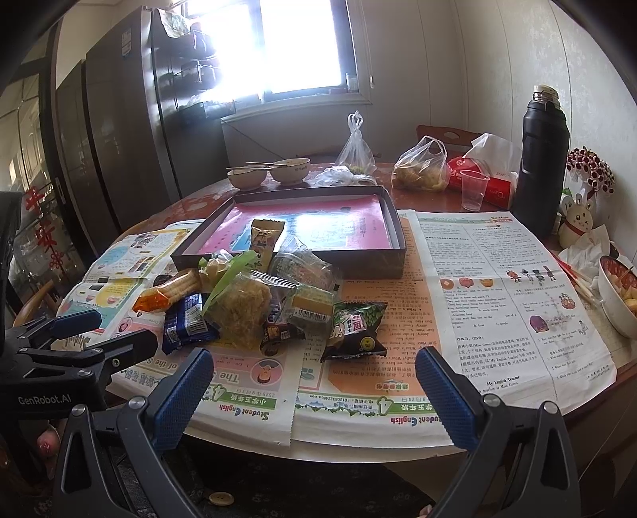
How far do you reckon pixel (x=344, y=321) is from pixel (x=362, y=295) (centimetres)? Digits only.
6.4
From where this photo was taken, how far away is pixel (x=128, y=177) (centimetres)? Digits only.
83.3
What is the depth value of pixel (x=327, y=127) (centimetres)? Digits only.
124.4
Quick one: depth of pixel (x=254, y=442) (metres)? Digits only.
0.147
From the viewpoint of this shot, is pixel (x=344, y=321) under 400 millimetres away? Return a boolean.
true
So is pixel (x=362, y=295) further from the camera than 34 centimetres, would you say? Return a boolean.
false
